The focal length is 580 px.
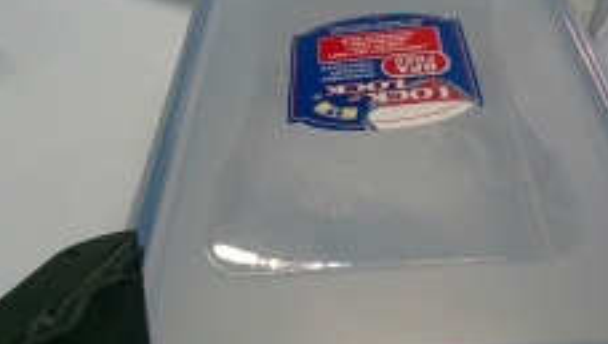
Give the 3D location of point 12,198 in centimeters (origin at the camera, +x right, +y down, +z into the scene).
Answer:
(-12.5, 1.2, 25.8)

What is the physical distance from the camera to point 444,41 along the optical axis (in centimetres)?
17.8

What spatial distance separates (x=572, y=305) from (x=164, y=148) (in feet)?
0.366

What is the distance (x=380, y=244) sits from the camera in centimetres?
13.1

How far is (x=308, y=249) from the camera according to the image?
0.133m

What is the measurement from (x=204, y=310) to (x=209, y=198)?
3.3cm

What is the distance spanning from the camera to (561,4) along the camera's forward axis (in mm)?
186

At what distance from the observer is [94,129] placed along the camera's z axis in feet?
0.933

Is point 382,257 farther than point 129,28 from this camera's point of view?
No

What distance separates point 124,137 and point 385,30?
0.476 feet

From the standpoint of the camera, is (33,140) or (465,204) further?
(33,140)

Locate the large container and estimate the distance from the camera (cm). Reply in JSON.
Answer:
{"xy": [396, 172], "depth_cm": 14.5}

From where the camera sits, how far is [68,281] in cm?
7.8

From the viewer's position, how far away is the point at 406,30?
0.184 meters

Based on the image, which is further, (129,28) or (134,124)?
(129,28)

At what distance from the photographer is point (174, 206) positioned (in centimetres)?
14.9

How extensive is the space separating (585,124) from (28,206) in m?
0.219

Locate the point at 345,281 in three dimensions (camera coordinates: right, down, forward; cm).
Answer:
(0.9, 2.4, 12.6)
